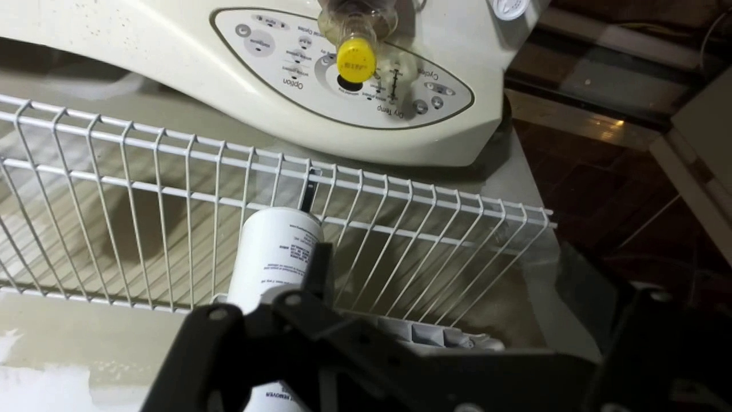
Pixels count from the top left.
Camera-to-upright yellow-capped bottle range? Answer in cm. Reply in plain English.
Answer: The upright yellow-capped bottle appears at a camera distance of 36.0 centimeters.
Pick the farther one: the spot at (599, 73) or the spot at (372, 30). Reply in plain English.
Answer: Checking the spot at (599, 73) against the spot at (372, 30), the farther from the camera turns out to be the spot at (599, 73).
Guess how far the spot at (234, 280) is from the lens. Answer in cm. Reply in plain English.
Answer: The depth of the spot at (234, 280) is 37.3 centimeters.
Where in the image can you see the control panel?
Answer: (314, 91)
